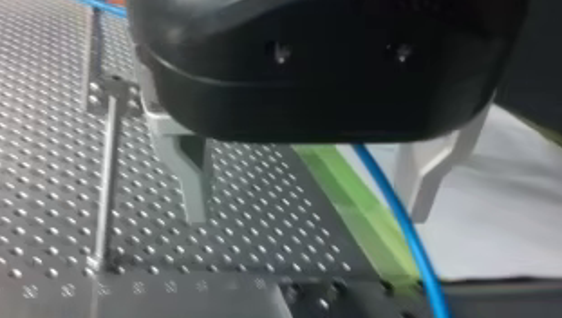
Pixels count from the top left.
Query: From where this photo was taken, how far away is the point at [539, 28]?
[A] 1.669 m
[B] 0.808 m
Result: [B]
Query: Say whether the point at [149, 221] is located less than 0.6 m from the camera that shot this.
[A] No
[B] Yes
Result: [B]
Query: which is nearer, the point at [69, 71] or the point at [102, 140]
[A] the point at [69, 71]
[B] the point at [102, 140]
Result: [B]
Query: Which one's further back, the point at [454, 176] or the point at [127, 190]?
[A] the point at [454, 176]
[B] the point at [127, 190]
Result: [A]
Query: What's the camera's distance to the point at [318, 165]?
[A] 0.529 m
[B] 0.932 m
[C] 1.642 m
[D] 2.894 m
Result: [A]
